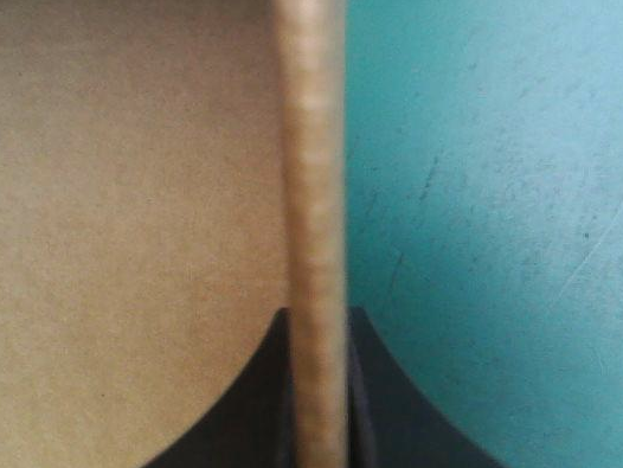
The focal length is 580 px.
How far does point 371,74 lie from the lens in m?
0.33

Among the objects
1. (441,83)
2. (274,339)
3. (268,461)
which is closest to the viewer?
(268,461)

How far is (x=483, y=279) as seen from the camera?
0.29 meters

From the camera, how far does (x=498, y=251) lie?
29.1 centimetres

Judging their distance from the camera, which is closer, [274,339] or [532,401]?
[274,339]

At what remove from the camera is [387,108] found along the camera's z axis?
324 millimetres

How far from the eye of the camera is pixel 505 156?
0.973 feet

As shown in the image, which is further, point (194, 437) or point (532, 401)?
point (532, 401)

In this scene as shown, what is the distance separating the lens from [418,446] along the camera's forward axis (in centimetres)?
7.4

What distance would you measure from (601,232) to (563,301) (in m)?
0.04

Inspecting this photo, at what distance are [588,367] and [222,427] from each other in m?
0.24

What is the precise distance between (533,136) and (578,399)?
12.6 cm

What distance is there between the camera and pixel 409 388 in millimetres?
90

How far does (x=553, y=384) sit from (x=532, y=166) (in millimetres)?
104

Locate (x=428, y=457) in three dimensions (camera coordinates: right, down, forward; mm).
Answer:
(14, 26, 71)

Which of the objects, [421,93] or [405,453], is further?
[421,93]

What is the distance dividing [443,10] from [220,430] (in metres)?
0.30

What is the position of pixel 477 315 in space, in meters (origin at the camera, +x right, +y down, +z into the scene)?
(0.082, 0.040, 0.291)

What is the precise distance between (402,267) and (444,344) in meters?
0.04

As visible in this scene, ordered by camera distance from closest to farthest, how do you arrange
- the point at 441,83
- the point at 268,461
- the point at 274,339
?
the point at 268,461 < the point at 274,339 < the point at 441,83

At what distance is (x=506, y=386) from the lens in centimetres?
28.3

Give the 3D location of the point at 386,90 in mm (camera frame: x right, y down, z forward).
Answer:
(42, -81, 326)

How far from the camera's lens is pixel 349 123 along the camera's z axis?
0.33 m
